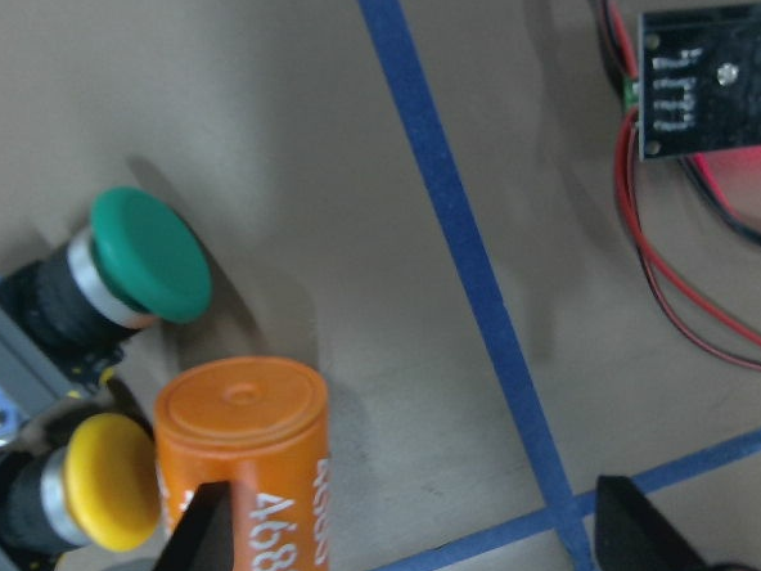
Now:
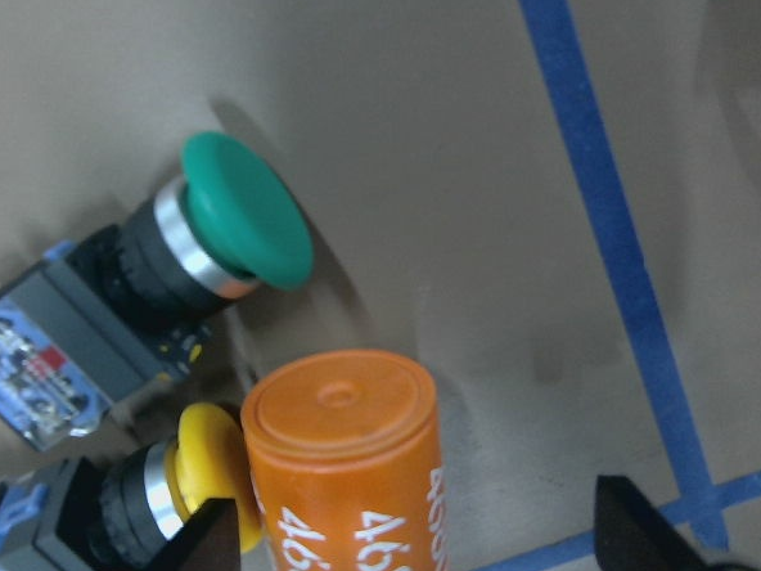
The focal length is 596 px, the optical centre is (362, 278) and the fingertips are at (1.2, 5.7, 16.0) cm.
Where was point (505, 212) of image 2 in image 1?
[384, 257]
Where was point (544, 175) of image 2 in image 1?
[415, 227]
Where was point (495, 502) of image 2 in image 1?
[383, 509]
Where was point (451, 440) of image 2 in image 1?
[343, 454]
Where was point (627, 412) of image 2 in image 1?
[495, 430]
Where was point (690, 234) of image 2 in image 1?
[540, 278]
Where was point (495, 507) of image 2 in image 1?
[383, 514]
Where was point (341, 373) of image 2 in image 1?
[245, 376]
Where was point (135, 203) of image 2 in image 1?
[57, 242]
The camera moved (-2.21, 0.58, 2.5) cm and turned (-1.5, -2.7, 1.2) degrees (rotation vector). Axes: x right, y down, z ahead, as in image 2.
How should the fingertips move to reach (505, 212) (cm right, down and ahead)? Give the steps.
Same point in image 1: (384, 257)
Lens distortion: small
Without the rotation = (384, 257) rotated by (1.5, 2.7, -1.2) degrees = (412, 241)
Shift in x = 412 - 505 = -93 px
Pixels from centre = 412 - 362 = 50 px
Depth = (focal length * move right - pixels from centre * move ahead) / shift = (596 * (-2.21) - 50 * 2.5) / (-93) = (-1317.16 - 125) / (-93) = -1442.16 / (-93) = 15.5 cm
Right of the camera = (x - centre x) * depth / focal length = (505 - 362) * 15.5 / 596 = 3.7 cm
Down from the camera = (y - centre y) * depth / focal length = (212 - 278) * 15.5 / 596 = -1.7 cm
Offset = (right, down, depth) - fingertips = (3.7, -1.7, 15.5) - (1.2, 5.7, 16.0) = (2.5, -7.4, -0.5) cm
Between the fingers? no
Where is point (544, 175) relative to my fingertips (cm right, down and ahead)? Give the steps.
Same point in image 1: (415, 227)
Lens distortion: small
Without the rotation = (415, 227) rotated by (1.5, 2.7, -1.2) degrees = (442, 210)
Shift in x = 442 - 544 = -102 px
Pixels from centre = 442 - 362 = 80 px
Depth = (focal length * move right - pixels from centre * move ahead) / shift = (596 * (-2.21) - 80 * 2.5) / (-102) = (-1317.16 - 200) / (-102) = -1517.16 / (-102) = 14.9 cm
Right of the camera = (x - centre x) * depth / focal length = (544 - 362) * 14.9 / 596 = 4.6 cm
Down from the camera = (y - centre y) * depth / focal length = (175 - 278) * 14.9 / 596 = -2.6 cm
Offset = (right, down, depth) - fingertips = (4.6, -2.6, 14.9) - (1.2, 5.7, 16.0) = (3.4, -8.3, -1.1) cm
Between the fingers? no
